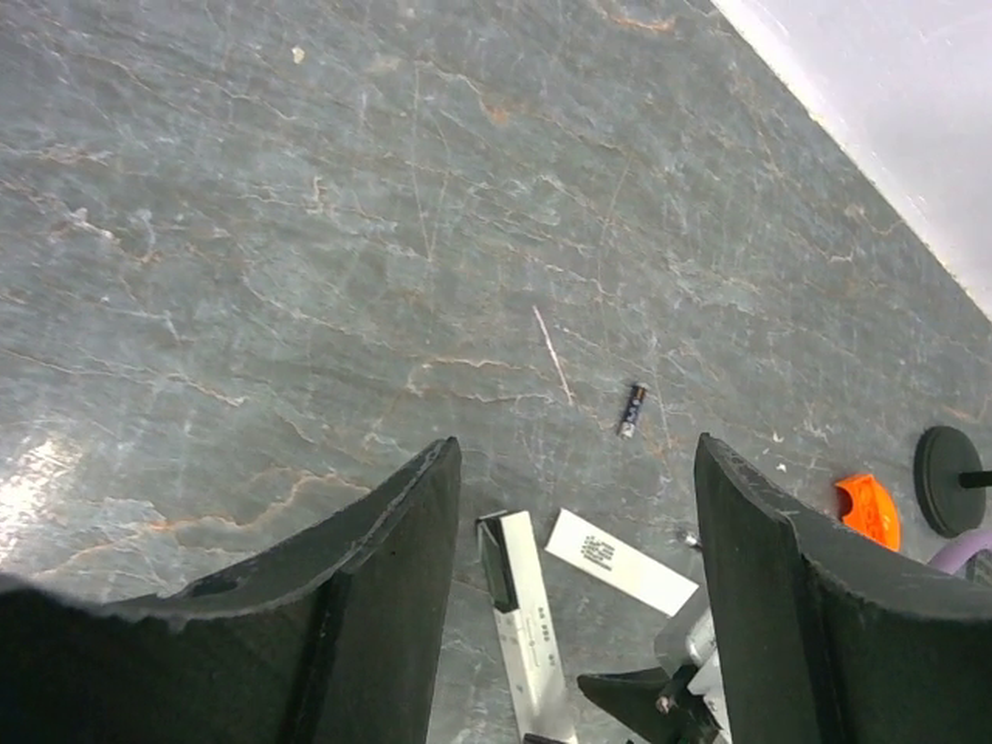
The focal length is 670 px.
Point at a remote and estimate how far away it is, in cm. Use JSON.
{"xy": [533, 622], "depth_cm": 37.4}
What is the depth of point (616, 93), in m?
0.518
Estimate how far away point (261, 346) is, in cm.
34.3
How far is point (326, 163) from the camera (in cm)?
37.9
